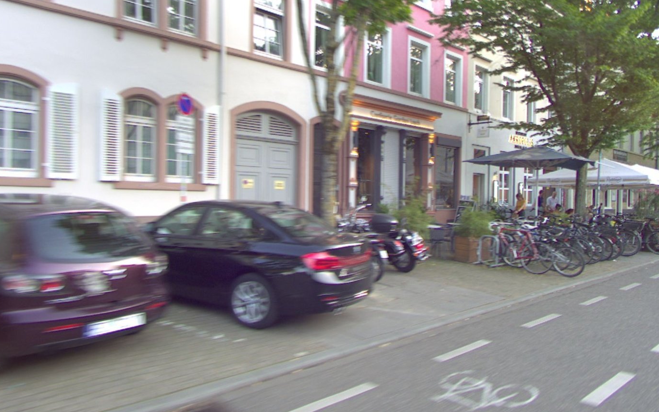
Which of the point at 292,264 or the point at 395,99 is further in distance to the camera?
the point at 395,99

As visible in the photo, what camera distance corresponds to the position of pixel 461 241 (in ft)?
37.7

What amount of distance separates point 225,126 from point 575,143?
1101 cm

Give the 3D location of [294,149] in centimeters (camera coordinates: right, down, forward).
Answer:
(-100, -155, 1344)

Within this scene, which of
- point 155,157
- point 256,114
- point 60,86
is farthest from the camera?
point 256,114

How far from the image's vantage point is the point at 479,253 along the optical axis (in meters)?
11.4

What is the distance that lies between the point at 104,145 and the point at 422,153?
11.3 meters

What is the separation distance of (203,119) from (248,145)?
63.3 inches

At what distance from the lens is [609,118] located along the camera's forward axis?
15.4 metres

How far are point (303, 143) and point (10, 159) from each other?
7116 mm

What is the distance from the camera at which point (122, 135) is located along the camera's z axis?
9807 mm

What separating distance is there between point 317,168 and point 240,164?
269cm

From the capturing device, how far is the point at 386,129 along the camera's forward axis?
15510 millimetres

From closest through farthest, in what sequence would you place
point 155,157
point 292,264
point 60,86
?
point 292,264 → point 60,86 → point 155,157

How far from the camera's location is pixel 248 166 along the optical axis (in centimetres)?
1241

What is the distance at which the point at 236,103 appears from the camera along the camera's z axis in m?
11.8

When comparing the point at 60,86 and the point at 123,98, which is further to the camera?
the point at 123,98

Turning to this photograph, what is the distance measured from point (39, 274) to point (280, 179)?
9469 millimetres

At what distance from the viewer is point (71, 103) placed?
9.04 m

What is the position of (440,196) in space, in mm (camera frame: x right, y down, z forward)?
(4486, -371, 19780)

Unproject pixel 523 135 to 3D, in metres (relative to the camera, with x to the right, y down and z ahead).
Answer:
(8.91, -3.15, 22.71)

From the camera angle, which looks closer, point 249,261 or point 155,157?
point 249,261

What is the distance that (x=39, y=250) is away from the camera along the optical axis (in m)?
3.81
